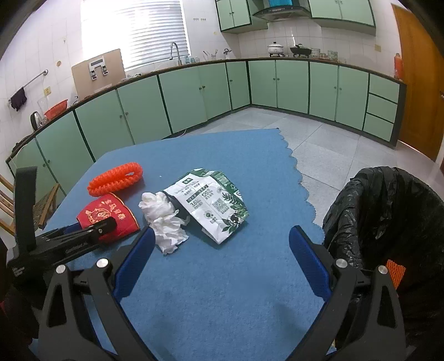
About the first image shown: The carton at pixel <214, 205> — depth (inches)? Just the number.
8
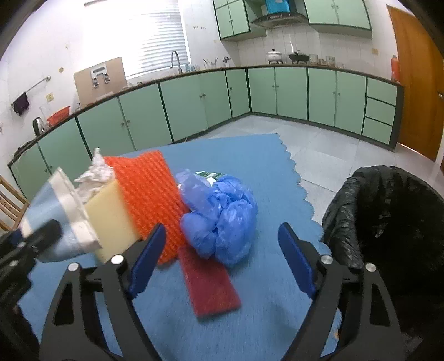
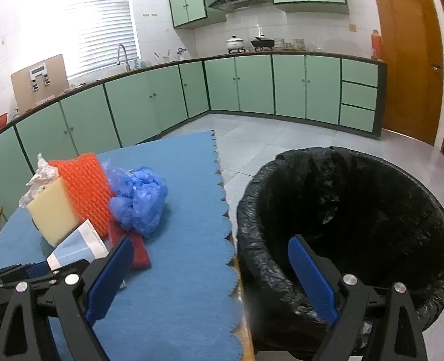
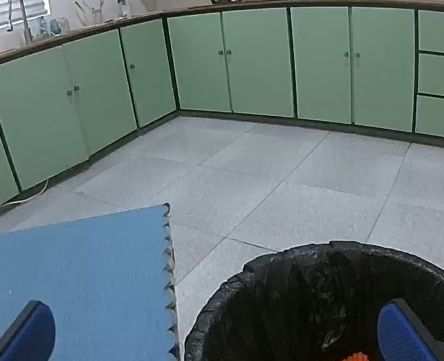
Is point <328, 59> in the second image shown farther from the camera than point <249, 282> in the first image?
yes
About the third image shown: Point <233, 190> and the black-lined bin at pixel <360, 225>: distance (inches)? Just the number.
33
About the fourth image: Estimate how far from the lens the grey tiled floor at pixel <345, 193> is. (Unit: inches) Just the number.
62
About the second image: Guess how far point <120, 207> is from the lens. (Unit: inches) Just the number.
7
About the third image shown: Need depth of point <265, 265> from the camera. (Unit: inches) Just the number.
7
